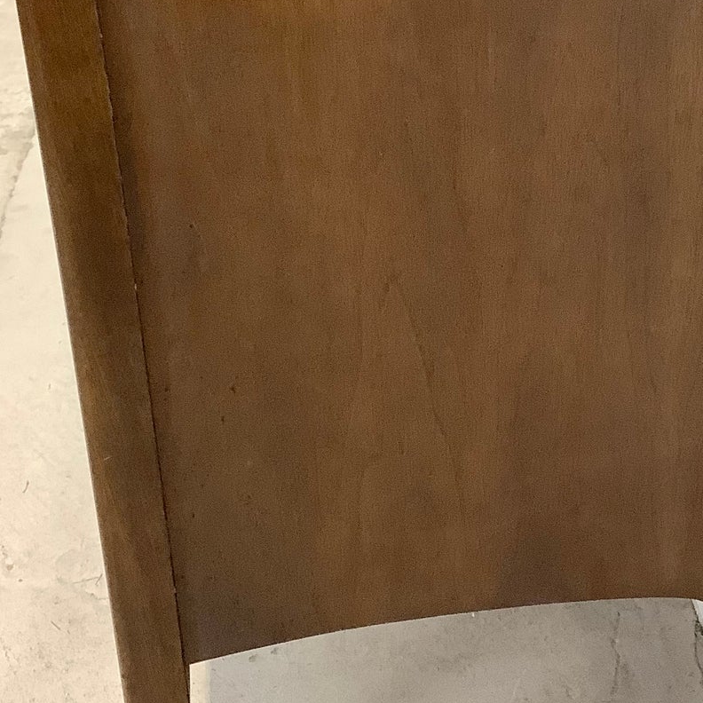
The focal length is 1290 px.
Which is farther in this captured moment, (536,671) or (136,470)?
(536,671)

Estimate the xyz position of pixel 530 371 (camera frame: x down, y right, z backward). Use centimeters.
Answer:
(1, 12, -84)

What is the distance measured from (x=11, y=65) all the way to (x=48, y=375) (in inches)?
41.3

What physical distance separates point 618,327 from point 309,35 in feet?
0.90

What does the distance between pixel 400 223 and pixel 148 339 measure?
171mm

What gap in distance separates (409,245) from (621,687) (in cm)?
55

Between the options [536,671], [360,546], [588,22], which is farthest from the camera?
[536,671]

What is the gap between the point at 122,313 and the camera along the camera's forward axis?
793mm

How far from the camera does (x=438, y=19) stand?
714 millimetres

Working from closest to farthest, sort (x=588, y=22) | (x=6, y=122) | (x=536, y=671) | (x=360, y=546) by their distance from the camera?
(x=588, y=22), (x=360, y=546), (x=536, y=671), (x=6, y=122)

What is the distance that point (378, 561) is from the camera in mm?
914

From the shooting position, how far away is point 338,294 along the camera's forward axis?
0.80 meters

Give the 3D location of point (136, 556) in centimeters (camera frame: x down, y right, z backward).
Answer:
(13, -14, -88)

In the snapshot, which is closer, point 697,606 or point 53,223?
point 53,223

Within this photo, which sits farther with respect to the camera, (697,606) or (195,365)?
(697,606)

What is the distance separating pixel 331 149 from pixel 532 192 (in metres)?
0.12

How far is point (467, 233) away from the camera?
783 mm

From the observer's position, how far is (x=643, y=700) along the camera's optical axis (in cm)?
113

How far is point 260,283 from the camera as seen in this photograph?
2.61 feet

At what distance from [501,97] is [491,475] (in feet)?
0.89

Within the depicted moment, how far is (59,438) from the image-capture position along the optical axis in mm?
1509

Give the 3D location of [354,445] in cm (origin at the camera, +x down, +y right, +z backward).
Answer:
(6, 0, -86)

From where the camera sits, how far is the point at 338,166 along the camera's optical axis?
76 centimetres
